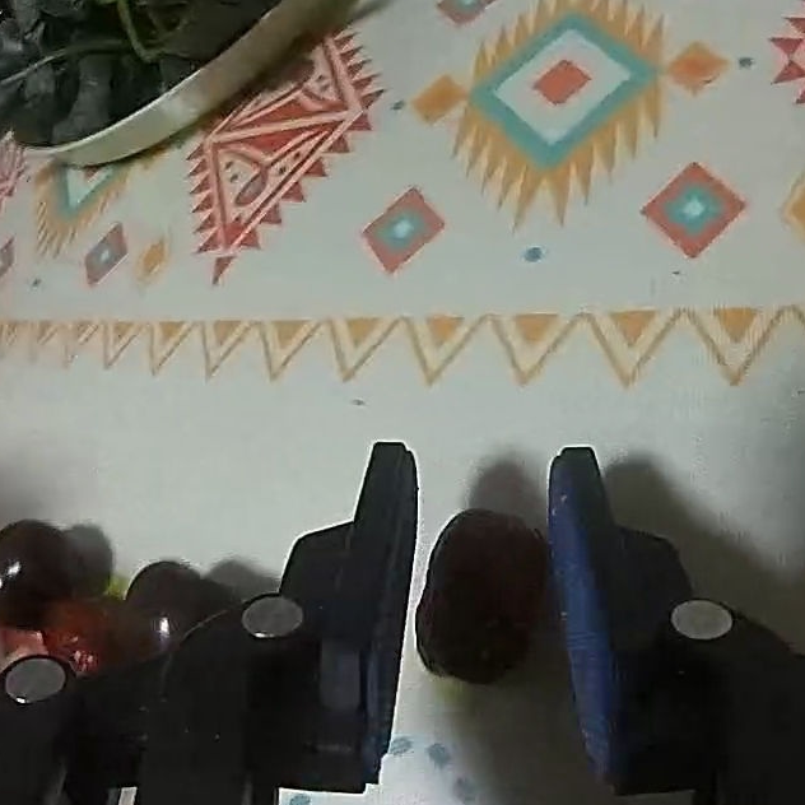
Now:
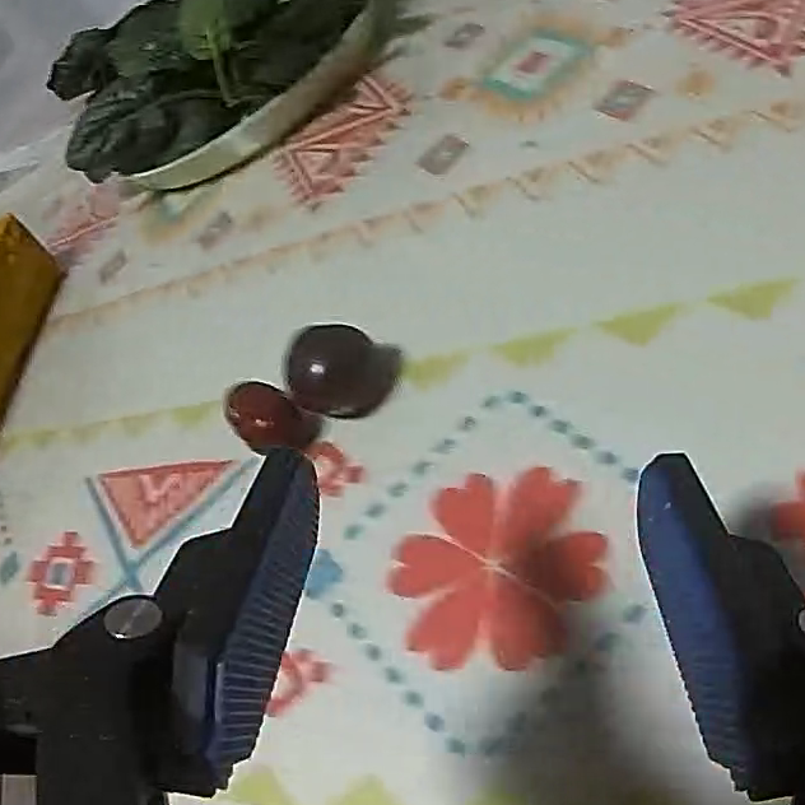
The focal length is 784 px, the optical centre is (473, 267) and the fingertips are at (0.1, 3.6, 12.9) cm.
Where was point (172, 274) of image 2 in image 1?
[50, 311]
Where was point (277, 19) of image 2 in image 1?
out of view
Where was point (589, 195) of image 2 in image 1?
[609, 404]
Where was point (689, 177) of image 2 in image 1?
[777, 424]
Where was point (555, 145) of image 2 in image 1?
[572, 272]
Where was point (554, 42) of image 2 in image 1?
[598, 51]
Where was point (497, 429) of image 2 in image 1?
[399, 793]
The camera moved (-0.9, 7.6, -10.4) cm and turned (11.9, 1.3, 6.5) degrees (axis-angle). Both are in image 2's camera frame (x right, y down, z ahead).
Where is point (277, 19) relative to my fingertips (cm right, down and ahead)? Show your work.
Match in image 1: out of view, so can't triangulate
Depth ≈ 33.3 cm
Right of the camera ≈ -8.9 cm
Down from the camera ≈ -11.2 cm
From the fingertips = (right, down, depth) − fingertips = (-8.9, -11.2, 33.3) − (0.1, 3.6, 12.9) = (-9.0, -14.8, 20.4) cm
Between the fingers? no
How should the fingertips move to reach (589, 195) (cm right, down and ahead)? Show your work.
Match in image 1: (609, 404)
Lens distortion: small
With the camera's turn undone = (609, 404) rotated by (-11.9, -1.3, -6.5) degrees = (623, 563)
Disparity in y = 563 − 195 = 368 px
Pixels from centre = 563 − 267 = 296 px
Depth = (focal length × move down − pixels from centre × move ahead) / disparity = (784 × 7.6 − 296 × (-10.4)) / 368 = (5958.4 − (-3078.4)) / 368 = 9036.8 / 368 = 24.6 cm
Right of the camera = (x − centre x) × depth / focal length = (589 − 473) × 24.6 / 784 = 3.6 cm
Down from the camera = (y − centre y) × depth / focal length = (195 − 267) × 24.6 / 784 = -2.3 cm
From the fingertips = (right, down, depth) − fingertips = (3.6, -2.3, 24.6) − (0.1, 3.6, 12.9) = (3.5, -5.9, 11.7) cm
Between the fingers? no
